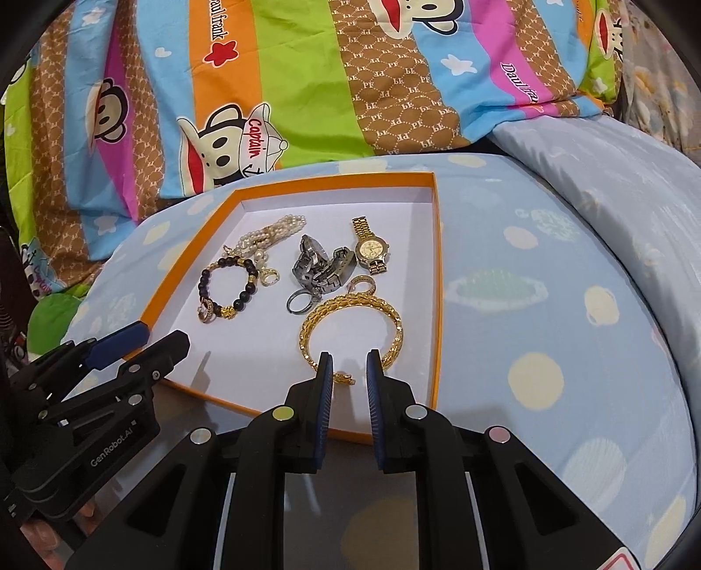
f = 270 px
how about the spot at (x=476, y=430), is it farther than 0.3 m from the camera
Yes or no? no
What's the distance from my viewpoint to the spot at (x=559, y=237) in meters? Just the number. 0.183
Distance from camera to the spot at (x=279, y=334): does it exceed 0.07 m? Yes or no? yes
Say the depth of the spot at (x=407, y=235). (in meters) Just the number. 0.211
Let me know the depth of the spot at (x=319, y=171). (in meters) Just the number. 0.326
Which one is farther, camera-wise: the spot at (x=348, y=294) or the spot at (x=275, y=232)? spot at (x=275, y=232)
